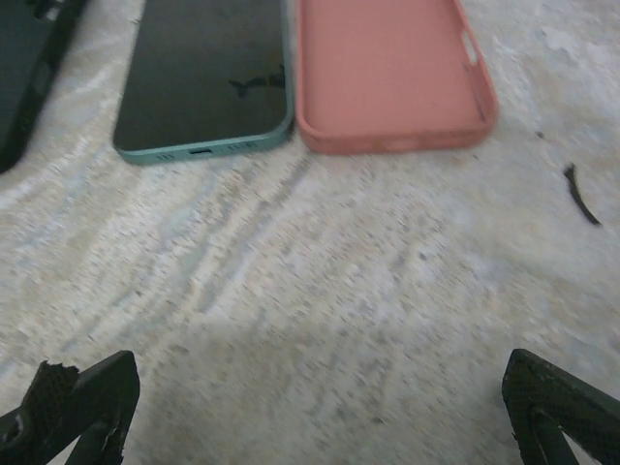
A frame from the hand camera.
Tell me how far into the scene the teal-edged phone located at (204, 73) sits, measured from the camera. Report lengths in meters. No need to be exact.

It's roughly 0.16 m from the lens.

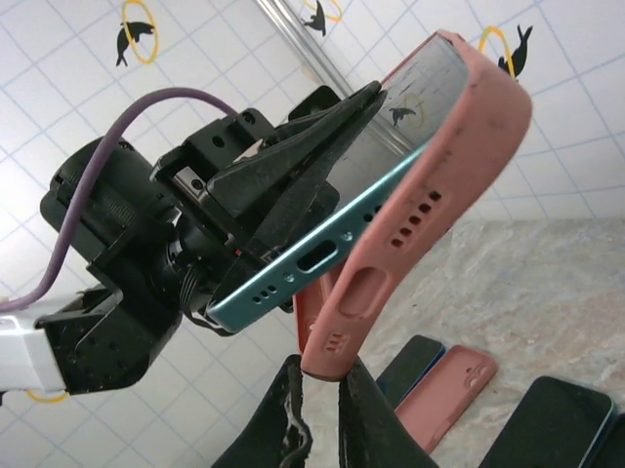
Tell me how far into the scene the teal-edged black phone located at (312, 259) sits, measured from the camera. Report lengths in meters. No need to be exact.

It's roughly 0.09 m from the lens.

